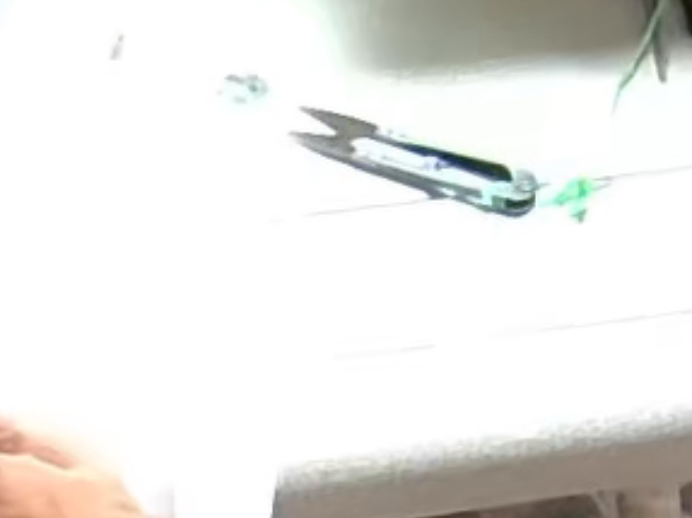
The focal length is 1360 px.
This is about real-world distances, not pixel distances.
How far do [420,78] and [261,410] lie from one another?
15.9cm

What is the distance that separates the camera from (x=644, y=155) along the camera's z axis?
48.6cm

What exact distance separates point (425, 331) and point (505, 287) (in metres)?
0.031

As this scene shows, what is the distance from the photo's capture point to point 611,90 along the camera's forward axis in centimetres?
51.2

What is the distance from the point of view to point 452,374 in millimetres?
441

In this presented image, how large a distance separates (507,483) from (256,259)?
0.117 metres

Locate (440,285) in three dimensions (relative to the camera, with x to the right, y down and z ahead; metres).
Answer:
(0.032, 0.009, 0.459)

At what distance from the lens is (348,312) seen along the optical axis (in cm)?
45.8

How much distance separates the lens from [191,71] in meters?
0.526

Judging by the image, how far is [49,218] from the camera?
0.473 m

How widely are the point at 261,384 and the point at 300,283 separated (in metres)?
0.040

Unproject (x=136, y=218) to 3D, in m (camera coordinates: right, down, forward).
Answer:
(-0.073, -0.014, 0.477)

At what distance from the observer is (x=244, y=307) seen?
1.510 ft

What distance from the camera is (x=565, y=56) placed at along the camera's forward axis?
534 mm

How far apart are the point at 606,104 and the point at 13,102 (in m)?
0.218

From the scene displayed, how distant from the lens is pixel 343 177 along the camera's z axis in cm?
48.9

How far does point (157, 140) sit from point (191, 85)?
0.033 m

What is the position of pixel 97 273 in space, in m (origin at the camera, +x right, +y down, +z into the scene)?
(-0.084, 0.005, 0.464)
